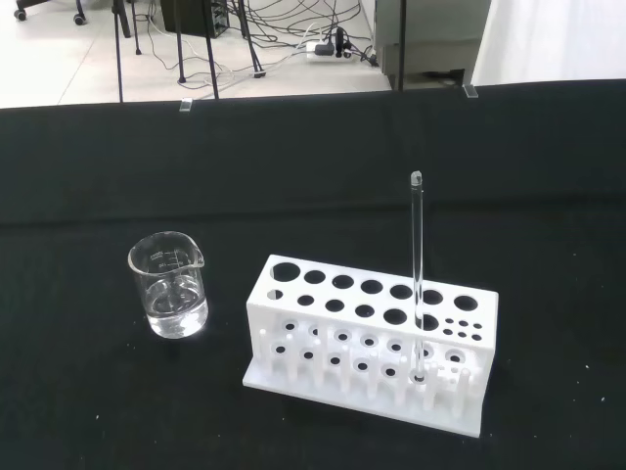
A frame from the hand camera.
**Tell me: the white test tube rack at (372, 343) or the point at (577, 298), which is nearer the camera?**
The white test tube rack at (372, 343)

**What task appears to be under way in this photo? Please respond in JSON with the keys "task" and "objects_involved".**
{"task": "laboratory glassware handling, possibly stirring the liquid or moving the glass rod", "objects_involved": ["beaker of clear liquid", "glass rod", "white test tube rack"]}

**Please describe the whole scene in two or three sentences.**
A black cloth covers the work surface, on which a glass beaker partly filled with clear liquid stands to the left of a white test tube rack. A thin, transparent glass rod stands upright in the rack. Beyond the edge of the surface, a light-coloured floor is visible with tangled cables, dark thin legs or poles, and the wheels of a chair.

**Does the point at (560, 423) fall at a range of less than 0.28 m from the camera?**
Nope

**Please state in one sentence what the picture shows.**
The picture shows a glass beaker containing clear liquid beside a white test tube rack that holds a slender glass rod, all on a black cloth.

